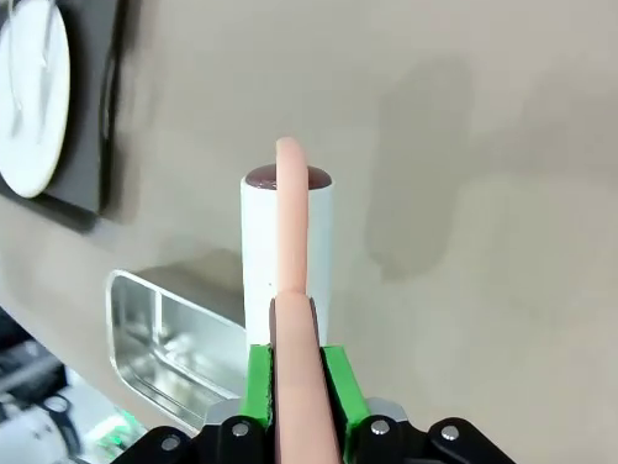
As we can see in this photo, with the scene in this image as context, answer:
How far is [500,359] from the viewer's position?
0.910 ft

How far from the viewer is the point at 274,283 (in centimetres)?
17.3

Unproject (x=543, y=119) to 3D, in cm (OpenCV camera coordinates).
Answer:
(14.0, -6.9, 23.8)

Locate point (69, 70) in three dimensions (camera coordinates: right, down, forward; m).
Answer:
(-0.270, -0.186, 0.437)

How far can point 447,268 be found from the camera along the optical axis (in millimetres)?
286

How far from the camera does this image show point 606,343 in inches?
9.37

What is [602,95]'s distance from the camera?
0.712ft

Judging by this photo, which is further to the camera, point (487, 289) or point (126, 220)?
point (126, 220)

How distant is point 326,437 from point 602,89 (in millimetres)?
244

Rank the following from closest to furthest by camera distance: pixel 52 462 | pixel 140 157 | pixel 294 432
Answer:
pixel 294 432 → pixel 140 157 → pixel 52 462

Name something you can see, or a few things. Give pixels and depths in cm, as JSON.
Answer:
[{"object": "pan", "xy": [165, 341], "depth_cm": 44.1}, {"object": "roller", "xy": [289, 242], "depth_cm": 16.6}]

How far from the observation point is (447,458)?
0.094 m

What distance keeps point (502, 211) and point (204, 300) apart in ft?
0.757

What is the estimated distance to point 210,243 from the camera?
0.384 m

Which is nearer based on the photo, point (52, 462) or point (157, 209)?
point (157, 209)

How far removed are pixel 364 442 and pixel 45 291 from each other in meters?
0.619

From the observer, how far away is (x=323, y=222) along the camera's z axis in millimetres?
187

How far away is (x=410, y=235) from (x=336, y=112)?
3.86 inches
